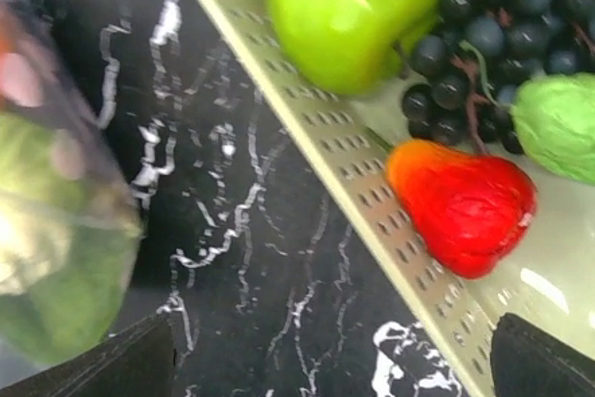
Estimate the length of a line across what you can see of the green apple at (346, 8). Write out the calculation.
Physical size ≈ 7.4 cm
Endpoints: (267, 8), (435, 8)
Size in the image = 435 - 267 = 168 px
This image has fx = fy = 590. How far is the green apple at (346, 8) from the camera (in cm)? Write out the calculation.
Distance from the camera = focal length × physical size / size in the image = 590 × 7.4 / 168 = 26.0 cm
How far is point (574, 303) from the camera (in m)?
0.306
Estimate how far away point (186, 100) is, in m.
0.360
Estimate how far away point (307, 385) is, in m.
0.372
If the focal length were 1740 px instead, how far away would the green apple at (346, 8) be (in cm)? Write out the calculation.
Distance from the camera = focal length × physical size / size in the image = 1740 × 7.4 / 168 = 76.6 cm
